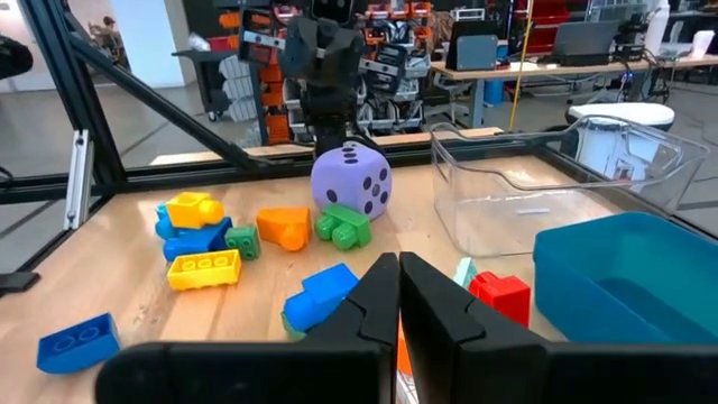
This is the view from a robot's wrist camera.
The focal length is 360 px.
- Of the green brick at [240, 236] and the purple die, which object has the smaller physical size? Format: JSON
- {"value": "green brick"}
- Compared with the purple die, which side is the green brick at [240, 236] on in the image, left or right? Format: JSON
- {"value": "left"}
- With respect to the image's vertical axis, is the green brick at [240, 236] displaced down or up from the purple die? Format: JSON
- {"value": "down"}
